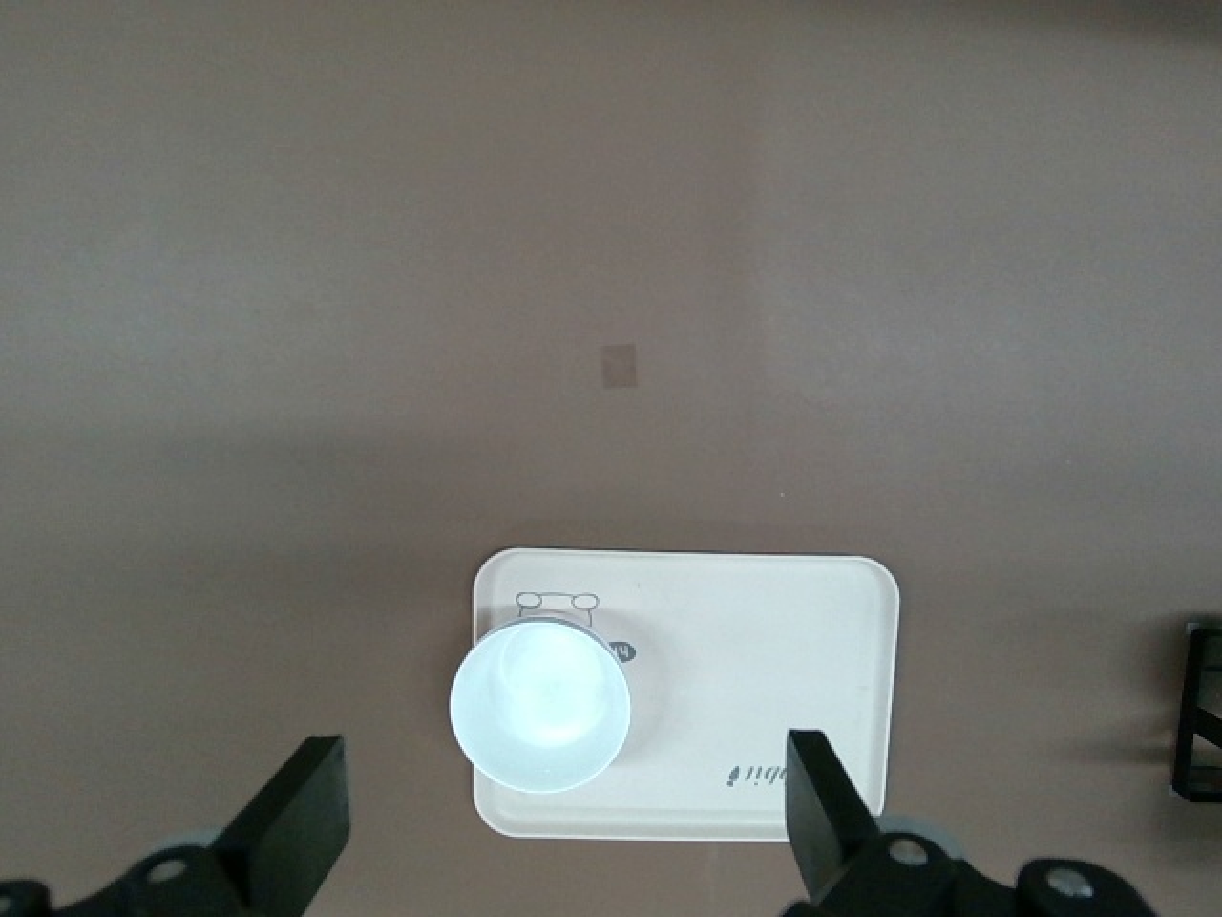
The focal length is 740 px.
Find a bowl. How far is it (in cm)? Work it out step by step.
Pixel: (539, 705)
Endpoints: (451, 707), (629, 707)
Span in the image = 629 - 451 = 178 px
Real span ≈ 11.7 cm
Distance from the camera = focal length · real span / span in the image = 740 · 11.7 / 178 = 48.6 cm
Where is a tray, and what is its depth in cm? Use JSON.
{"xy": [764, 669], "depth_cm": 54.2}
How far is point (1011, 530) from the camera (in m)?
0.534
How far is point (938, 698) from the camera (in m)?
0.548
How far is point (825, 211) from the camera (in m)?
0.506
